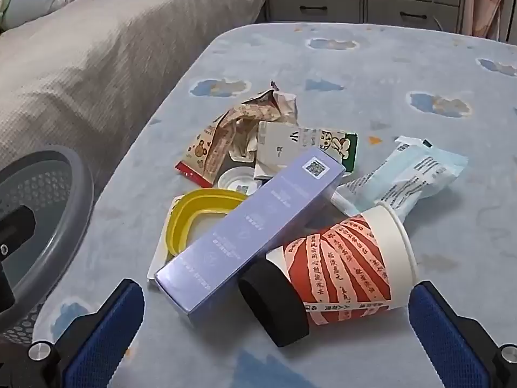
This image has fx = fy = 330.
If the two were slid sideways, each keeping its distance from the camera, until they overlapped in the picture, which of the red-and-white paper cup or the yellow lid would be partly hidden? The yellow lid
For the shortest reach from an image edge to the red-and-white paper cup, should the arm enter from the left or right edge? Right
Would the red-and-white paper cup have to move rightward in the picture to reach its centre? No
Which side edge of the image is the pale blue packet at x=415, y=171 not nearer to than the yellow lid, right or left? Left
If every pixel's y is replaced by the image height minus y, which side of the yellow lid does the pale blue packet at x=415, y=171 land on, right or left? Right
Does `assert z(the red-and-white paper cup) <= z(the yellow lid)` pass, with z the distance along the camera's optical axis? Yes
